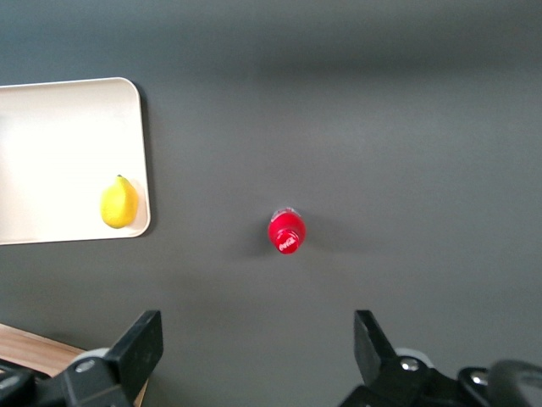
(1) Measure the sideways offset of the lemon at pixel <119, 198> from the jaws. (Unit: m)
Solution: 0.235 left
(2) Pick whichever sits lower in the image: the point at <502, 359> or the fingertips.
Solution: the point at <502, 359>
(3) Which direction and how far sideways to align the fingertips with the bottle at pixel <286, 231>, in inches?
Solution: 0.9 right
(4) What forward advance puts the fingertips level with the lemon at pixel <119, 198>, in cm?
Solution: 35.8
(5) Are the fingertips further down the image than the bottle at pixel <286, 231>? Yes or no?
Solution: yes
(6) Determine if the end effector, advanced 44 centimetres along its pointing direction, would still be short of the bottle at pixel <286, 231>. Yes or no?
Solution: no
